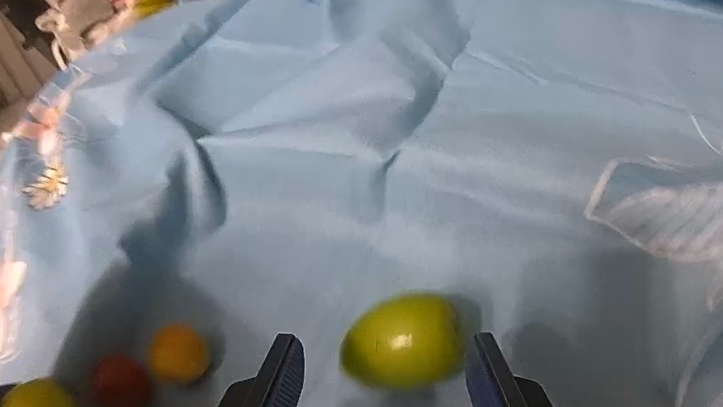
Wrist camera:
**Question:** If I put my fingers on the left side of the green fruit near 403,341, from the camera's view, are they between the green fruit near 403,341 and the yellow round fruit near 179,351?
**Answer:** yes

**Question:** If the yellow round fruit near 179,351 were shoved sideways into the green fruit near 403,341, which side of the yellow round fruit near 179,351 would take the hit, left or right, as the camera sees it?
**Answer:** right

